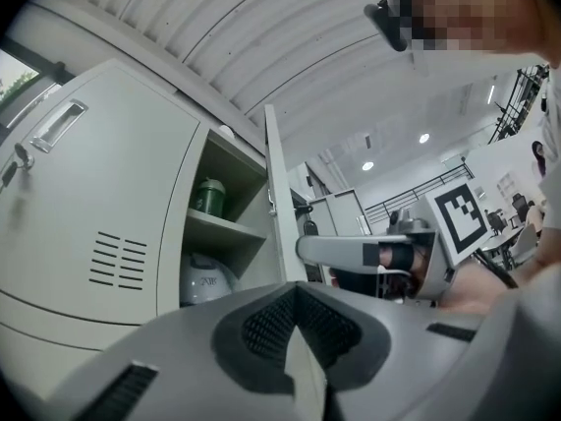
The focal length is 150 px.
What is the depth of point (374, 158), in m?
4.883
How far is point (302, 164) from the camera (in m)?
2.668
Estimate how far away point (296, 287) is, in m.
0.100
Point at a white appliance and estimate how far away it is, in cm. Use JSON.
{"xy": [206, 278], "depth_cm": 32.7}
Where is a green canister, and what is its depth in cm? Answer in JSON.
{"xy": [208, 198], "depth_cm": 37.0}
